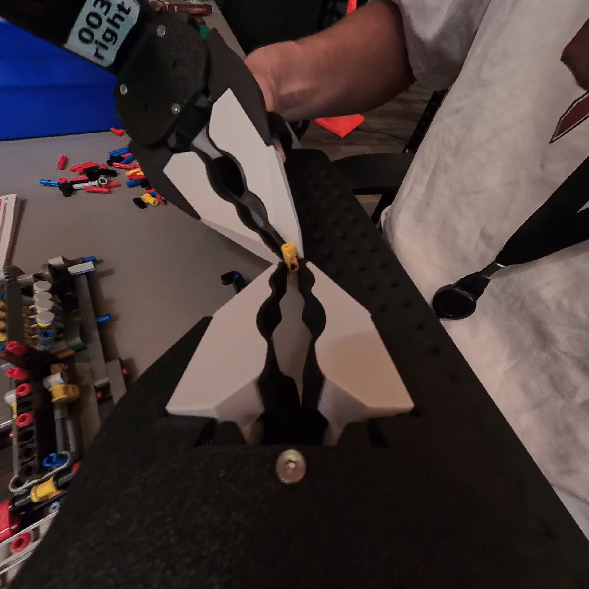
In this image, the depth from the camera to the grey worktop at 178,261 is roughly 9.0 in.
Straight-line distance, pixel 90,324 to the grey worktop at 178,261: 3.3 in.
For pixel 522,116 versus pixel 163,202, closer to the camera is pixel 522,116.
